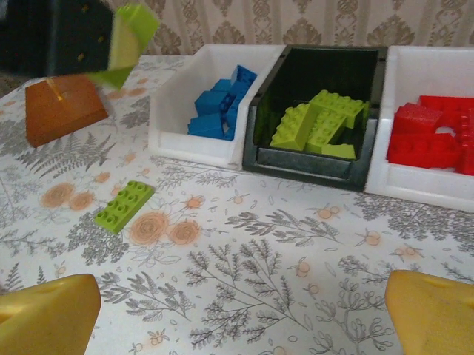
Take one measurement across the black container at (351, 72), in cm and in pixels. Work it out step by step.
Real size ≈ 11.8 cm
Edge pixels: (252, 101), (377, 120)
Size in pixels = √((377 - 252)² + (120 - 101)²) = 126 px
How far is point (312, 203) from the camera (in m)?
0.29
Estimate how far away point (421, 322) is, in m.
0.08
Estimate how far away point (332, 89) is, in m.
0.38
